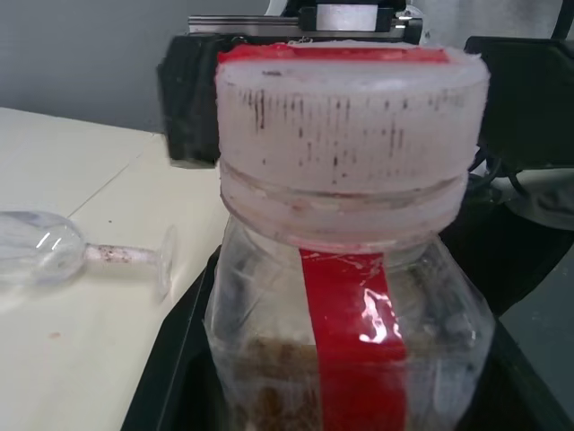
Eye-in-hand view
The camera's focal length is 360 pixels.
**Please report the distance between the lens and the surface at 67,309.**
Roughly 28.7 cm.

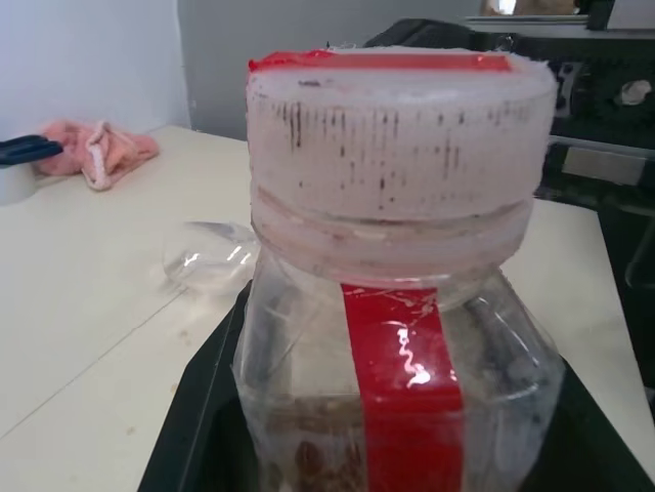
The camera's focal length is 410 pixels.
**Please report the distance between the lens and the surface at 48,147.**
Roughly 51.4 cm.

